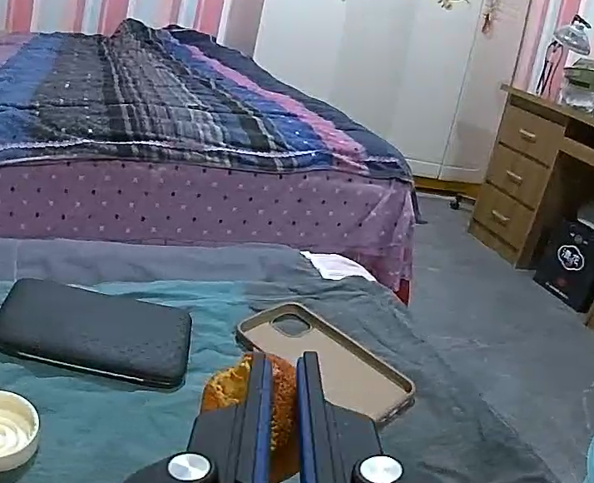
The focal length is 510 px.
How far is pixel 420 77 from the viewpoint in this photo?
100.55 inches

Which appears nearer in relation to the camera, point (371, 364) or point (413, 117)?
point (371, 364)

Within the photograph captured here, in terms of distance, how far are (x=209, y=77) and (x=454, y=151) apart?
5.735ft

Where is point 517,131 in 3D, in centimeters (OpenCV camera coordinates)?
(99.0, -49.3, 212.1)

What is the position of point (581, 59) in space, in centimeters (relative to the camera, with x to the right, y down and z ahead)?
(143.0, -90.6, 217.5)

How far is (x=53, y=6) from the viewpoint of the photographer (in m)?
2.293

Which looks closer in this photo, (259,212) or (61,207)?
(61,207)

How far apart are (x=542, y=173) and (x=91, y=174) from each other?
181.4 centimetres

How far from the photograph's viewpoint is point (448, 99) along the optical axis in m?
2.661

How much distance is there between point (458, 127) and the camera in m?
2.755

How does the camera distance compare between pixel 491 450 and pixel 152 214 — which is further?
pixel 152 214

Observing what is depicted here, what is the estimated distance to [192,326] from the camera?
0.416 meters

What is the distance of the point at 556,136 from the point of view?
1916 millimetres

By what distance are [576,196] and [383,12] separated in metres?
1.258

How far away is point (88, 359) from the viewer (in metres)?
0.339

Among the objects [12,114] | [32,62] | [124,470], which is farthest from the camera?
[32,62]

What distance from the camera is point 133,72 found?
1.357 meters

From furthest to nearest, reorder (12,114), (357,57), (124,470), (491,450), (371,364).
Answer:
1. (357,57)
2. (12,114)
3. (371,364)
4. (491,450)
5. (124,470)

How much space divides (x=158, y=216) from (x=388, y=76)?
189.3 cm

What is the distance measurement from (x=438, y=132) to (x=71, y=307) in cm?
262.2

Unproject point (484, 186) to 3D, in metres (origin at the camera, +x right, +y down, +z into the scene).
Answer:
(0.894, -0.264, 2.332)

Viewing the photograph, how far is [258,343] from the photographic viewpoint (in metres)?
0.416

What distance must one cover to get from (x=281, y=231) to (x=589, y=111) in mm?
1836
